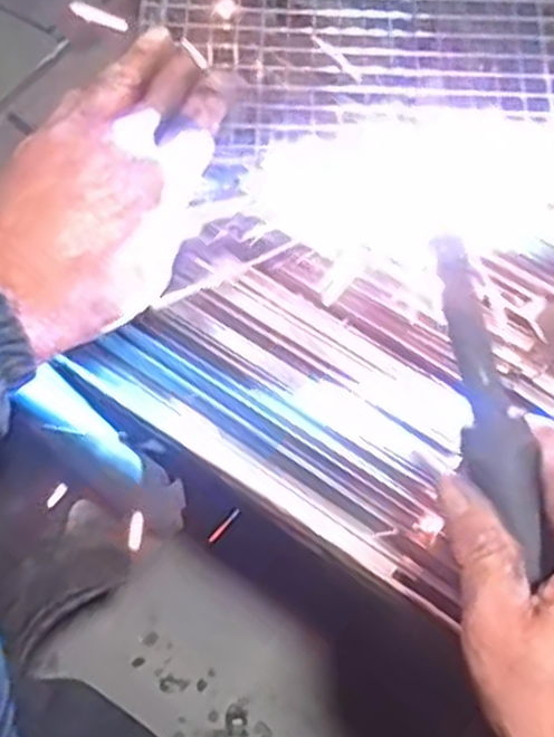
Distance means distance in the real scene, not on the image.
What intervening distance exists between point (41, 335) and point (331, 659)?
55.4 cm

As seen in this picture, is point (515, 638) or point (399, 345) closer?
point (515, 638)

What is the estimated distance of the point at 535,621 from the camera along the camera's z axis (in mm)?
308

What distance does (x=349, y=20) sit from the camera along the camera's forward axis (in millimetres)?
468

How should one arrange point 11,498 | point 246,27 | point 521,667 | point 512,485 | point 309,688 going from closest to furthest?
point 521,667
point 512,485
point 246,27
point 11,498
point 309,688

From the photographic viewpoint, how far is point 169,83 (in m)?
0.425

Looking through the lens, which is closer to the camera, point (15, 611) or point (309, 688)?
point (15, 611)

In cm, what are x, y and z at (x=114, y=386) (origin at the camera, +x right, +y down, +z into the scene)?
(-9.0, 1.0, 49.8)

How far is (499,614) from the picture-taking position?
1.032 feet

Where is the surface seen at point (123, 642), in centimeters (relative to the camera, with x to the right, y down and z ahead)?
(-14.1, 25.1, 82.5)

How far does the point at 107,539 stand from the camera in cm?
59.4

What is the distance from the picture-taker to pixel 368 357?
1.640 feet

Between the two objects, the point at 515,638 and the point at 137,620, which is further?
the point at 137,620

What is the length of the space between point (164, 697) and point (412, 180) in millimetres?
560

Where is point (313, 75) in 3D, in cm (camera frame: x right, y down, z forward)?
(1.8, -14.7, 45.1)

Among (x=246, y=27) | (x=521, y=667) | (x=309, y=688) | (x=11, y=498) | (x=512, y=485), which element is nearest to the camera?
(x=521, y=667)

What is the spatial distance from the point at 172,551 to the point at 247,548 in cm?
6.9

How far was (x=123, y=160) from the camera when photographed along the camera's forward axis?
0.371 metres

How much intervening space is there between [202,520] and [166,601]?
0.268 feet

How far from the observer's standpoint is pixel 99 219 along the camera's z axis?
1.204 ft

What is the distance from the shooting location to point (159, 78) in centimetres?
42.5

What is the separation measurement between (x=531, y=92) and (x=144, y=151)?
20.1 cm

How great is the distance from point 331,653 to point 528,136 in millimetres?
540
